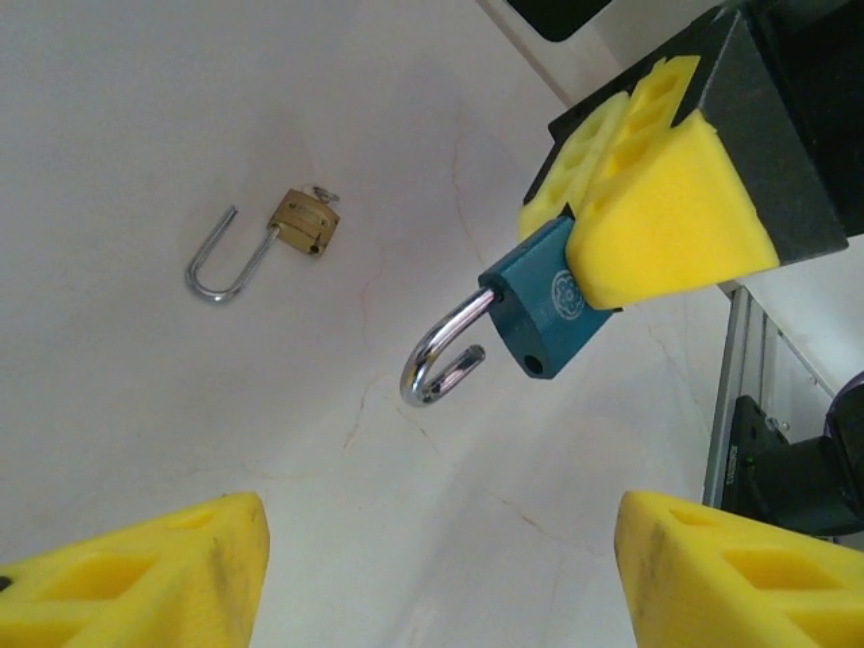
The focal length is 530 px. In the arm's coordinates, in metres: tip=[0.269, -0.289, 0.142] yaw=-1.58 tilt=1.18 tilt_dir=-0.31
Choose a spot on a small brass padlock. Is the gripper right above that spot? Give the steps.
Small brass padlock: pixel (301, 222)
Where the gripper would land: (227, 610)
Error right in the picture ≈ -0.007 m (as if seen from straight overhead; perspective puts the point's pixel right of the landing spot)
Error up in the picture ≈ 0.168 m
Picture right, in the arm's axes = (cos(yaw), sin(yaw)) = (cos(-1.58), sin(-1.58)) = (-0.009, -1.000)
Picture up, in the arm's axes = (-sin(yaw), cos(yaw)) = (1.000, -0.009)
Move = error right · picture right + error up · picture up = -0.007 · (-0.009, -1.000) + 0.168 · (1.000, -0.009) = (0.168, 0.005) m
Goal = tip + move = (0.269, -0.289) + (0.168, 0.005) = (0.437, -0.284) m
Length of the move = √(0.168² + 0.005²) = 0.168 m
Lined up (within 0.02 m)? 0.168 ≥ 0.02, so no
